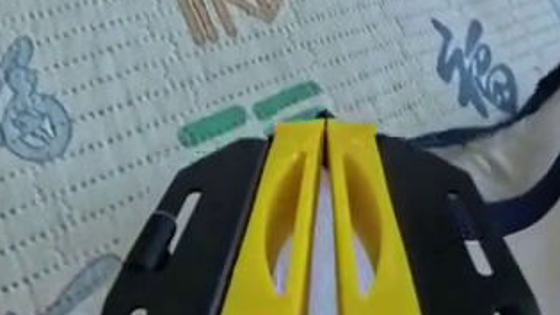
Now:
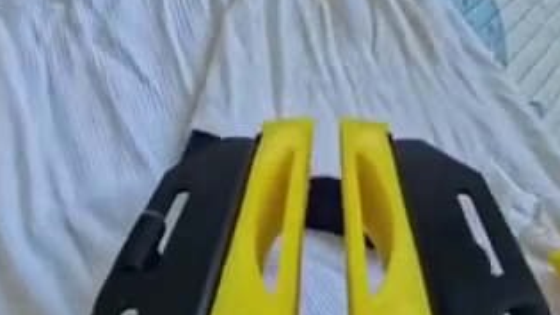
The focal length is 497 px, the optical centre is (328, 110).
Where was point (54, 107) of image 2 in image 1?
out of view
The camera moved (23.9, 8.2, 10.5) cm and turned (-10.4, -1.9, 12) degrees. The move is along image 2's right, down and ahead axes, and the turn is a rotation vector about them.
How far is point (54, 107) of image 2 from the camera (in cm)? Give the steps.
In image 1: out of view, so can't triangulate
Depth ≈ 19.6 cm
